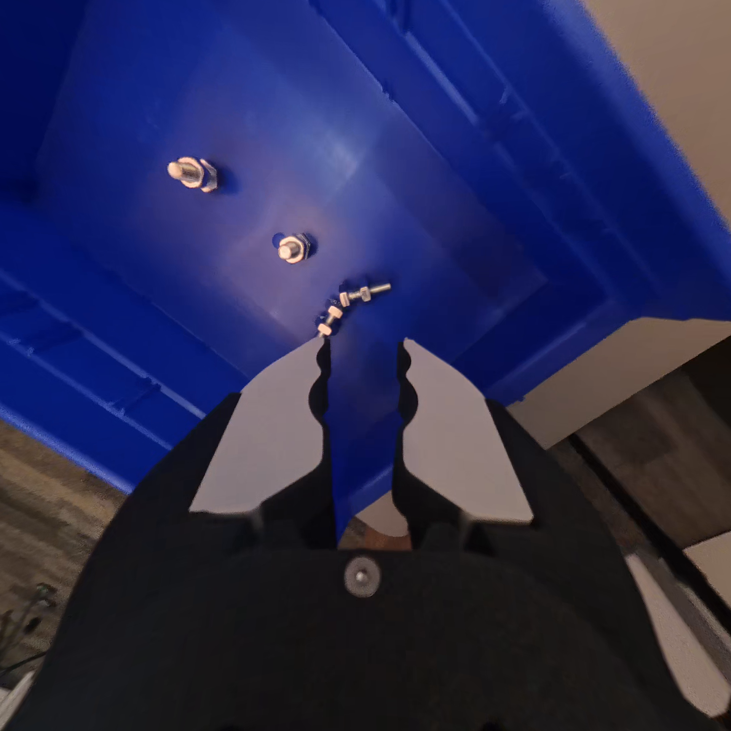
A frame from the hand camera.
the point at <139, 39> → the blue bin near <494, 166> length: 183 mm
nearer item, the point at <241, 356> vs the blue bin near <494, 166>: the blue bin near <494, 166>
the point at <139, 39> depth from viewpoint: 150 mm
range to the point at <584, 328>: 140 mm
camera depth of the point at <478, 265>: 177 mm
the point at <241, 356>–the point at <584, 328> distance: 203 mm
